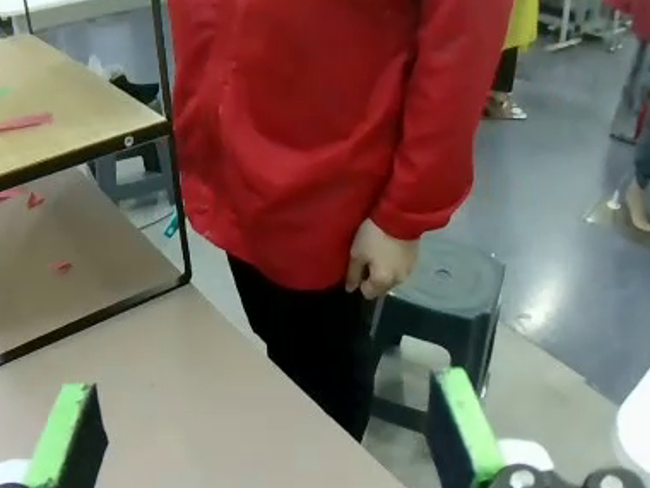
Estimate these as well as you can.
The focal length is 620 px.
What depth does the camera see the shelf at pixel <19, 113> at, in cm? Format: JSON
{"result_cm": 47.9}

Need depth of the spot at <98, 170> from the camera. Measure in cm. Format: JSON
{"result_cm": 216.0}

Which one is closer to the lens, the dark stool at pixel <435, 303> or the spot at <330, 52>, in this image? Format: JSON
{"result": "spot at <330, 52>"}

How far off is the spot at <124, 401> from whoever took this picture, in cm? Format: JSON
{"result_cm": 43.8}

